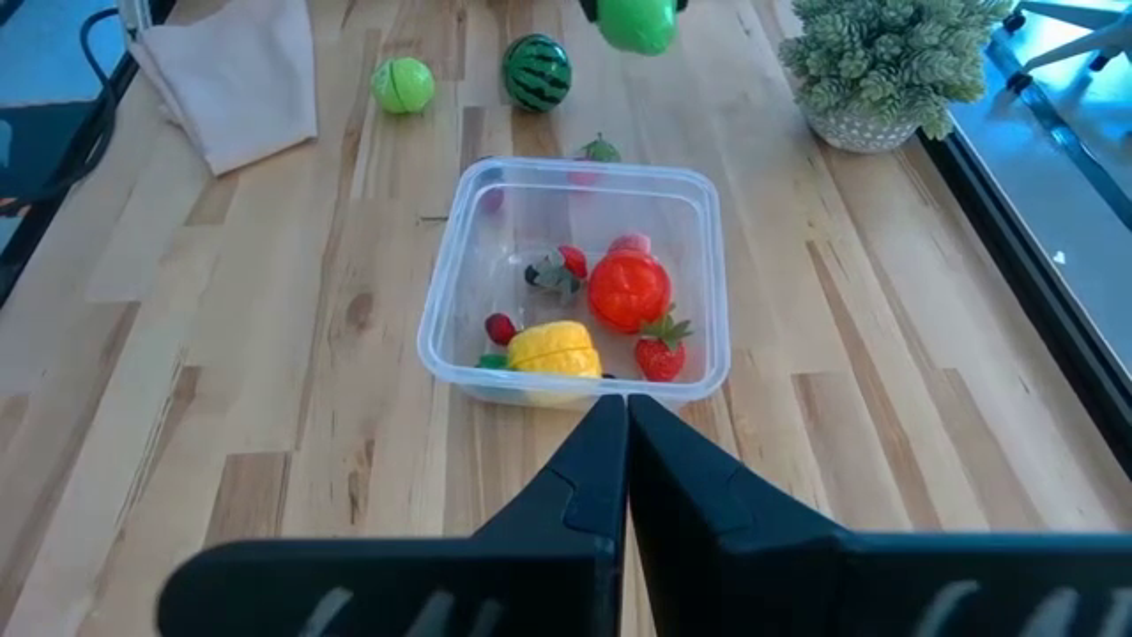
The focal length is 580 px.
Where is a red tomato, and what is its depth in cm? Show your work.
Pixel: (630, 289)
Edge pixels: (588, 291), (669, 291)
Size in pixels = 669 − 588 = 81 px
Physical size ≈ 5.2 cm
Depth = focal length × physical size / size in pixels = 580 × 5.2 / 81 = 37.2 cm
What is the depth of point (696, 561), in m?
0.064
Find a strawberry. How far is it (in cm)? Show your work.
Pixel: (658, 353)
Edge pixels: (641, 338), (685, 349)
Size in pixels = √((685 − 641)² + (349 − 338)²) = 45 px
Physical size ≈ 2.9 cm
Depth = focal length × physical size / size in pixels = 580 × 2.9 / 45 = 37.4 cm
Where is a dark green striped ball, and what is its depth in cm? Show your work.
Pixel: (536, 62)
Edge pixels: (536, 34), (536, 110)
Size in pixels = 110 − 34 = 76 px
Physical size ≈ 6.2 cm
Depth = focal length × physical size / size in pixels = 580 × 6.2 / 76 = 47.3 cm
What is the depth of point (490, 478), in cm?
33.5
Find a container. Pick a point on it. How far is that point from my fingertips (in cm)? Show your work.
Where the fingertips would meet: pixel (628, 418), depth ≈ 10.9 cm
Container: pixel (536, 204), depth ≈ 40.8 cm
Ahead = object depth − fingertip depth = 40.8 − 10.9 = 29.9 cm
Right of the fingertips ≈ -3.6 cm
Down from the fingertips ≈ -10.1 cm
Total distance = √(ahead² + right² + down²) = √(29.9² + (-3.6)² + (-10.1)²) = 31.8 cm
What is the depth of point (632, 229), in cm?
42.4
